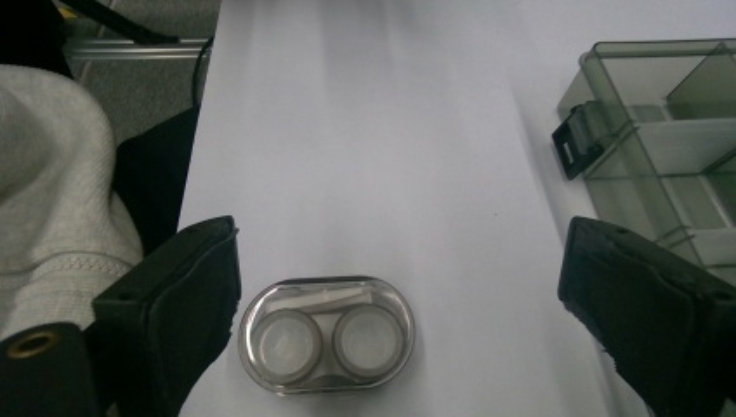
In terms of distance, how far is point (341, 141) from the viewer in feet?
0.652

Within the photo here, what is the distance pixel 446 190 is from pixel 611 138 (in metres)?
0.073

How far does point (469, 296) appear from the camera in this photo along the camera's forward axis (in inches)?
6.39

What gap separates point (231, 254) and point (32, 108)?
0.778 ft

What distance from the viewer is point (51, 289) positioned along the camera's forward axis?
16.0cm

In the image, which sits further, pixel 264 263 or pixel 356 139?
pixel 356 139

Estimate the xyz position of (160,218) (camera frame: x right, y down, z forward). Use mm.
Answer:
(-145, 7, 263)

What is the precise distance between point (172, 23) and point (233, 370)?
57.80 inches

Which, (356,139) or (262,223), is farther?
(356,139)

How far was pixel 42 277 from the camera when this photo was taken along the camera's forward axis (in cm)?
16.3

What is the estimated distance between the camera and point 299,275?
0.544 ft

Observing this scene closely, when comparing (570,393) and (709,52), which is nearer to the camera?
(570,393)

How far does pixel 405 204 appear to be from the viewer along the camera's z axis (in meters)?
0.183

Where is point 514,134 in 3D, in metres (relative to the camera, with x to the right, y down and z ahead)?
(0.079, -0.040, 0.203)

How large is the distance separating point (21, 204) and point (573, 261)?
251 mm

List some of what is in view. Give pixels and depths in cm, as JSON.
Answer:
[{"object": "smoky grey compartment box", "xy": [608, 79], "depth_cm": 16.5}, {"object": "sleeve", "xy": [52, 174], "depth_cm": 21.8}]

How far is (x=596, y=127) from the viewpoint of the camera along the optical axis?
164mm

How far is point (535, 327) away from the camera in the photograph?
0.514 feet
